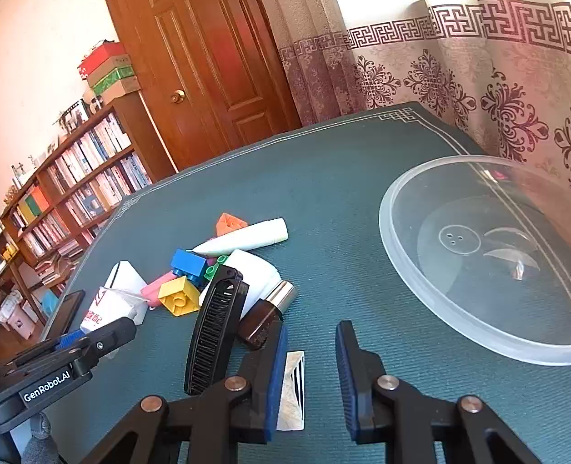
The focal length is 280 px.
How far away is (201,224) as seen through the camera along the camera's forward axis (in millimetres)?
385

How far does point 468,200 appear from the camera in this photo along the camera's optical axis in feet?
0.738

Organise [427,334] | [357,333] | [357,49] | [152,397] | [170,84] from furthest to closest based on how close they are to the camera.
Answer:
1. [170,84]
2. [357,49]
3. [357,333]
4. [427,334]
5. [152,397]

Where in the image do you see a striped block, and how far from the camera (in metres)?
[293, 391], 0.162 metres

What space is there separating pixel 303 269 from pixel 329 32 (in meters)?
0.729

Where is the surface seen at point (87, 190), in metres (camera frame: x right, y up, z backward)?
(-1.181, 0.274, -1.347)

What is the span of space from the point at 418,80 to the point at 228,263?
20.80 inches

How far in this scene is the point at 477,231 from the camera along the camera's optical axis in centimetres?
19.7

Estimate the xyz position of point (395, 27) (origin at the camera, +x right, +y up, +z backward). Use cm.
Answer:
(20.7, 42.4, -42.3)

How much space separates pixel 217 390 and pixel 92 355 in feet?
0.405

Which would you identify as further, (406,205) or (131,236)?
(131,236)

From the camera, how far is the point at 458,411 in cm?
5.5

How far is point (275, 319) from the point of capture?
0.201m

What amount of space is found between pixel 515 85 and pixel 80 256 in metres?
2.174

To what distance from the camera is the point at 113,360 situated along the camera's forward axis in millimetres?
240

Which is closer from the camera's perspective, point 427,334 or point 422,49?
point 427,334

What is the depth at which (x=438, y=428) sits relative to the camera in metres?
0.054

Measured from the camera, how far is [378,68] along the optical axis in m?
0.516
